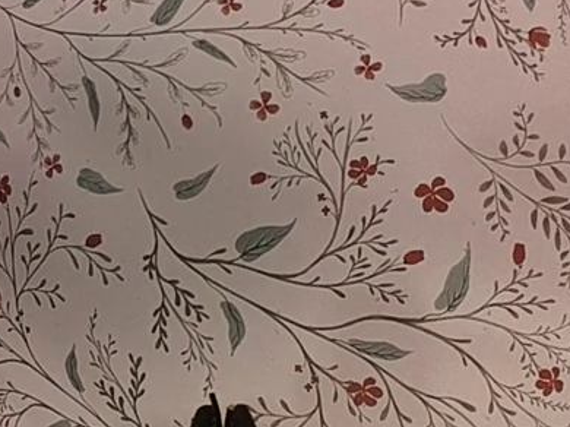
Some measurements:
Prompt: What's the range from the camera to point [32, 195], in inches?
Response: It's roughly 10.8 inches from the lens.

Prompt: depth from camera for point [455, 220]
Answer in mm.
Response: Somewhere near 218 millimetres.

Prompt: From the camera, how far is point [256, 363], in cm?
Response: 23.7 centimetres from the camera.

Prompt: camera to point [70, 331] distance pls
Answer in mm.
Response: 262 millimetres from the camera.

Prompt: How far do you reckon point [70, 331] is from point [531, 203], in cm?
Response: Approximately 25.0 centimetres.

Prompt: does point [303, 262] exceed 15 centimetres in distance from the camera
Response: Yes

